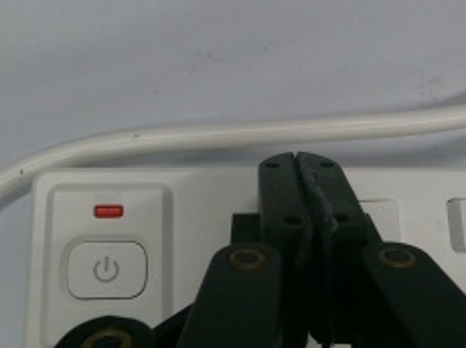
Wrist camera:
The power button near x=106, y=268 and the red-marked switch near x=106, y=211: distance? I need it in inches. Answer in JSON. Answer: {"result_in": 0.5}
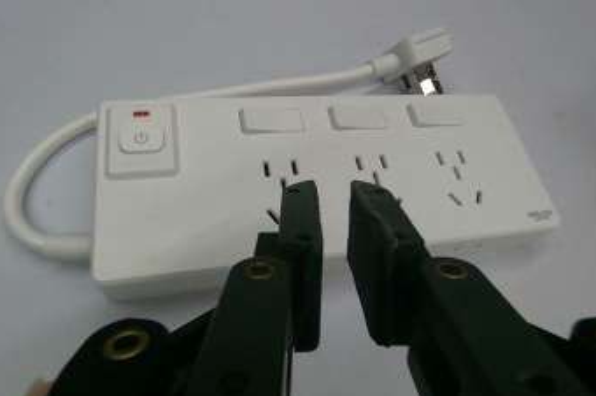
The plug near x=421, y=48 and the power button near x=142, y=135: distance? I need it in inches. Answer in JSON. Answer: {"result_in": 6.1}
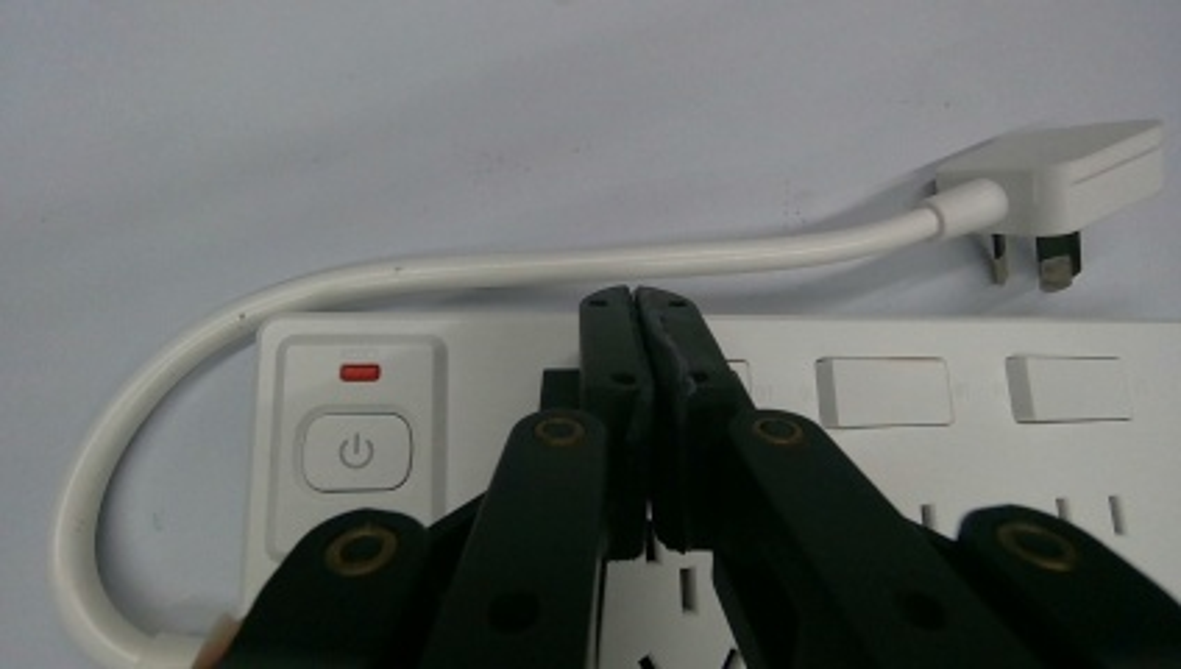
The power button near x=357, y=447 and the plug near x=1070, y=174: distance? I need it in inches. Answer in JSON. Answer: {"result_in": 6.0}
